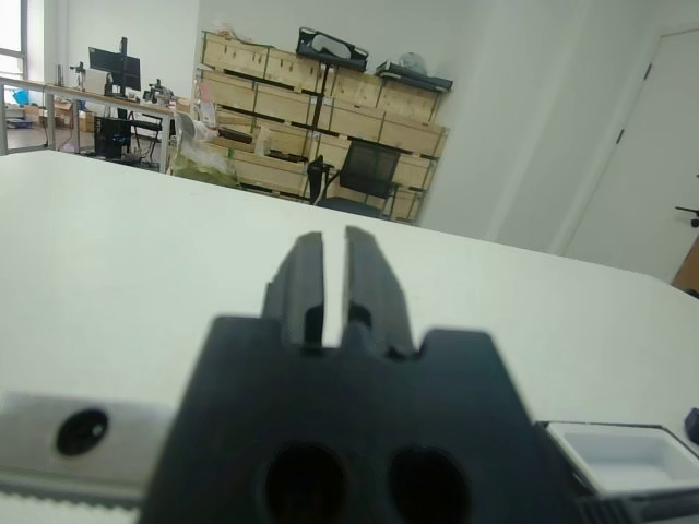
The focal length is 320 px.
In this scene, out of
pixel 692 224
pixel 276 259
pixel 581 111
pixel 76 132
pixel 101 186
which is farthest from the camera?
pixel 76 132

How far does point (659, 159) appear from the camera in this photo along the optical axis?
2.077m

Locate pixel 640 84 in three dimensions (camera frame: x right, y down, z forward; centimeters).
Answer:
(230.2, -133.1, 230.3)

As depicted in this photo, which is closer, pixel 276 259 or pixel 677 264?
pixel 276 259

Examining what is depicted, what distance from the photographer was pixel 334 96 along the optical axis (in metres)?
2.293

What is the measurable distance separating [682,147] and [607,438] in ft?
9.248

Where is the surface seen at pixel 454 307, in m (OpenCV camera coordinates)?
(0.137, 0.048, 0.353)

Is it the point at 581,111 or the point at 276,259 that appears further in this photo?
the point at 581,111

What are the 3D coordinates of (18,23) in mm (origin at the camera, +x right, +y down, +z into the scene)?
(-2869, -2210, 2779)

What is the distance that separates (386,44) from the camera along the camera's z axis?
241.1cm

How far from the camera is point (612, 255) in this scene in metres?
2.334

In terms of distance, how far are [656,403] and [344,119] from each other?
2329 mm

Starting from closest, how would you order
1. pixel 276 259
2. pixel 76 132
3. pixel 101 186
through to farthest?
pixel 276 259 → pixel 101 186 → pixel 76 132

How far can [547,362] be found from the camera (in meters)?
0.285

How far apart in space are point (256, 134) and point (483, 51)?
5.721 ft

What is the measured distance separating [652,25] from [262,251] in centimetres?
344.7

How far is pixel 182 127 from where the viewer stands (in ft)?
6.988

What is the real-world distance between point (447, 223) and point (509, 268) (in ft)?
7.706

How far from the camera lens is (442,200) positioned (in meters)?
2.689

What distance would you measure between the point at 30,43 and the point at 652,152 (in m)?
5.178

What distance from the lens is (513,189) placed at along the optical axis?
2.618 meters

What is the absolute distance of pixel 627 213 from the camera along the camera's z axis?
2264 mm

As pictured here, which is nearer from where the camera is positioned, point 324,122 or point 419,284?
point 419,284
